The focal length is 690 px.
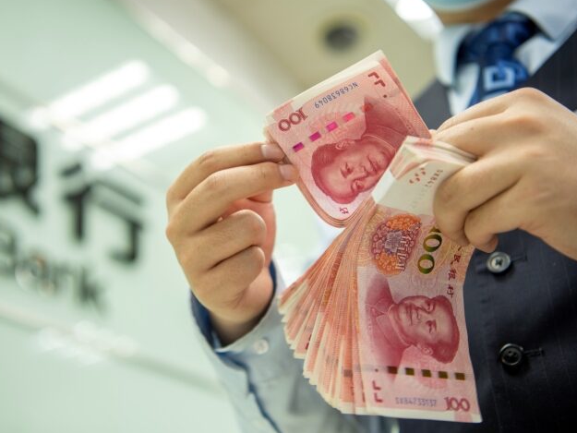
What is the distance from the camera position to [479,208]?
75cm

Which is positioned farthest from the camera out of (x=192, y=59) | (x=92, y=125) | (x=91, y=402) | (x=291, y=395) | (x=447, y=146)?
(x=192, y=59)

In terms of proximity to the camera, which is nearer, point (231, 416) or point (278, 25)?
point (231, 416)

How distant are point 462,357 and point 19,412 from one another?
1.41m

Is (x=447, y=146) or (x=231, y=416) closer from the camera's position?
(x=447, y=146)

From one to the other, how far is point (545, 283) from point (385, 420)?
0.45m

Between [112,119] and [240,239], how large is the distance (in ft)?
5.77

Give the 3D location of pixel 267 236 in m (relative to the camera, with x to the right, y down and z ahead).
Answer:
(-0.03, 0.03, 1.08)

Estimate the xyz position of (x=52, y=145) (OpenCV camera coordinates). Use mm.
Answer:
(-794, -239, 2302)

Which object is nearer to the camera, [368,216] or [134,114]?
[368,216]

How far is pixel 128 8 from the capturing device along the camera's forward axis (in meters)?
2.83

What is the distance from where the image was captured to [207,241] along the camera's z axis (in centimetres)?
94

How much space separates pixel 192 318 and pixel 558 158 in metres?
0.63

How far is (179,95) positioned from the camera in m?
2.95

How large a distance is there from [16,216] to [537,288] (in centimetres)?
159

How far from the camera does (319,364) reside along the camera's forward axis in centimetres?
90

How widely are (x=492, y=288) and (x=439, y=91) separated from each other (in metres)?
0.55

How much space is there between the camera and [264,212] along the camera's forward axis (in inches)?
42.3

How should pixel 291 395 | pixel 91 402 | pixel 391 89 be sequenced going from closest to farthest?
pixel 391 89
pixel 291 395
pixel 91 402

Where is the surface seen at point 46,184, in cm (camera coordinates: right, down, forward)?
(-79, -11, 223)

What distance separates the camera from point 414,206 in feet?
2.64

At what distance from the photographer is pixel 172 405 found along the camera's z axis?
2382 millimetres

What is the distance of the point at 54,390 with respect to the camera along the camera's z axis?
1.98 metres
